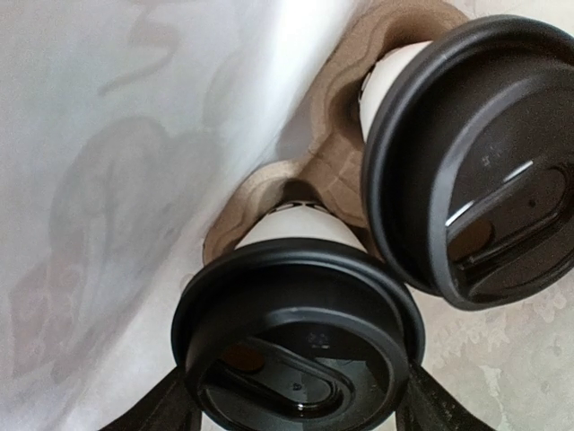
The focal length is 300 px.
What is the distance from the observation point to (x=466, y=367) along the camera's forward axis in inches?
7.87

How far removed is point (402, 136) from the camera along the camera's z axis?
85 millimetres

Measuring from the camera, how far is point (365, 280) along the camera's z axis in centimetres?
8.2

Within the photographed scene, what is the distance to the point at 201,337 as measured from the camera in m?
0.075

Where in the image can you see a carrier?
(334, 171)

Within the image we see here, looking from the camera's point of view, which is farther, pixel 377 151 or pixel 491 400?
pixel 491 400

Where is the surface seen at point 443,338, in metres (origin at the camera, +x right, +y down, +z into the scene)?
(0.114, 0.087, 0.202)

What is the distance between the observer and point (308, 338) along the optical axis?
0.259ft

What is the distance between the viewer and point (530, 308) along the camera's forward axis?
173 mm

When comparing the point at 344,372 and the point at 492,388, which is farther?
the point at 492,388

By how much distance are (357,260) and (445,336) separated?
0.172 meters

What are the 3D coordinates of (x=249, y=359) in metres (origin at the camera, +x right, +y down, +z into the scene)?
(-0.014, 0.041, 0.085)

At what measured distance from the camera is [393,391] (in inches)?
3.07

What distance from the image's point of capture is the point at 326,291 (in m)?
0.074

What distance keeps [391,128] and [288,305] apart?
5.8 centimetres

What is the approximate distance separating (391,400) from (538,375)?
21.9 cm
